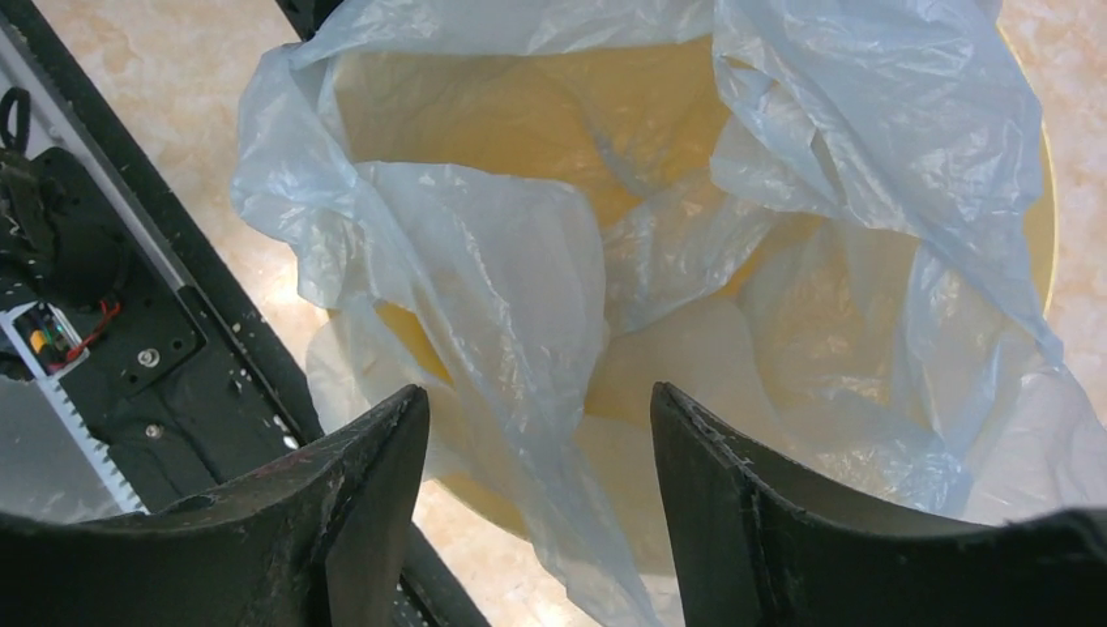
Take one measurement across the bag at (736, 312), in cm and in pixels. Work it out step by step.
True span ≈ 19.1 cm
Endpoints: (337, 312), (1039, 312)
Span in pixels = 1039 - 337 = 702 px
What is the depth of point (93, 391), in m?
0.41
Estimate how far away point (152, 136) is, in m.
0.44
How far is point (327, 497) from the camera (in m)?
0.08
